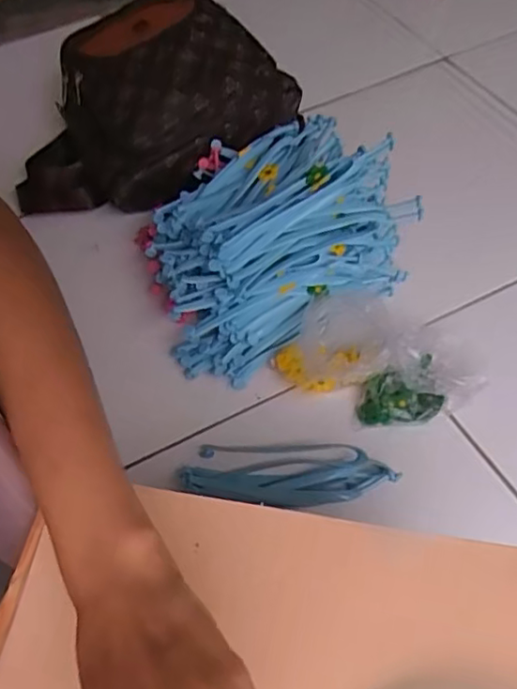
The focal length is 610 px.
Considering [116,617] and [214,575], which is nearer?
[116,617]

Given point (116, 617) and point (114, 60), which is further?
point (114, 60)

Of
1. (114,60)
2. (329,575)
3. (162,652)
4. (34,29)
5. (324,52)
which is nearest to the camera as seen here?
(162,652)

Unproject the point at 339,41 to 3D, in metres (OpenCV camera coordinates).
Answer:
(0.134, -0.527, 1.161)

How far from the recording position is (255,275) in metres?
0.625

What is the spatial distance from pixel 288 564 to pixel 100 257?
21.35 inches

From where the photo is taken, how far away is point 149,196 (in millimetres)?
804

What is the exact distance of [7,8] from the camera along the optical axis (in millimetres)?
948

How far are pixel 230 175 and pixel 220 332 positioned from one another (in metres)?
0.181

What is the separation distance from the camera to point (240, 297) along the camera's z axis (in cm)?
62.4

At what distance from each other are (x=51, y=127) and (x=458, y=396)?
771 millimetres

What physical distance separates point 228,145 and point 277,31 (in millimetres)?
558

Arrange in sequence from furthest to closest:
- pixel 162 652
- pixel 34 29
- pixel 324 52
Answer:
pixel 324 52 → pixel 34 29 → pixel 162 652

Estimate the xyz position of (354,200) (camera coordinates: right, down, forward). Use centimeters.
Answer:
(9.2, -14.1, 64.6)

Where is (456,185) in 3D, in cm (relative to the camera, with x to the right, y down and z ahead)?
(28.4, -22.8, 96.8)

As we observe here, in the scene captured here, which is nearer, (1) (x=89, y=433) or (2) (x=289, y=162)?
(1) (x=89, y=433)

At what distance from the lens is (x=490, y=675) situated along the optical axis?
288 mm

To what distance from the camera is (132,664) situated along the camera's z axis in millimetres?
215

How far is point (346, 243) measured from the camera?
2.136 feet

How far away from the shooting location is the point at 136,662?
21.5cm

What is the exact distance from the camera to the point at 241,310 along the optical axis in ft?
2.084

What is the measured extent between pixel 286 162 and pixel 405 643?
516 mm

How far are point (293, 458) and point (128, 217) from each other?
0.376 m
